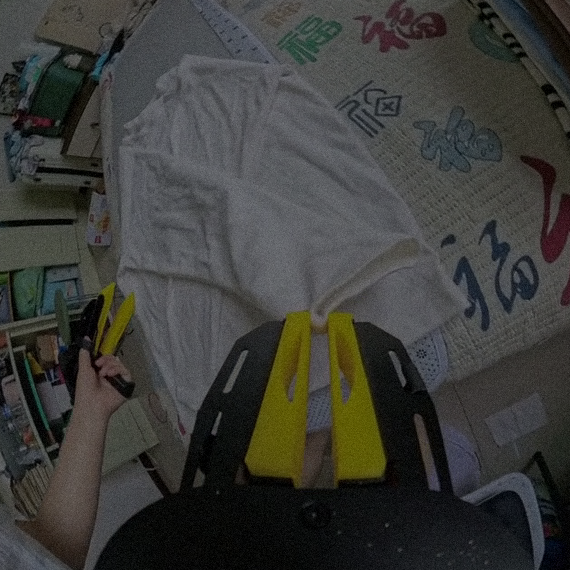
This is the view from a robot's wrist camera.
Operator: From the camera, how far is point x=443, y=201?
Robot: approx. 227 mm
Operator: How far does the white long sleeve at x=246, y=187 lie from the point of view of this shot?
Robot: approx. 330 mm
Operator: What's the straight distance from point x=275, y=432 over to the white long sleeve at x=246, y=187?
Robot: approx. 320 mm
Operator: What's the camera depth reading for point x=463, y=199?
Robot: approx. 216 mm
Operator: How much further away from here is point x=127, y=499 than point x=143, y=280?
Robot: approx. 1120 mm
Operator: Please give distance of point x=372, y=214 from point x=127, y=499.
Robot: approx. 2913 mm
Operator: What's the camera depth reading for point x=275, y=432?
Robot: approx. 64 mm
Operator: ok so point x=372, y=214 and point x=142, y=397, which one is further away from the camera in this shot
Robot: point x=142, y=397
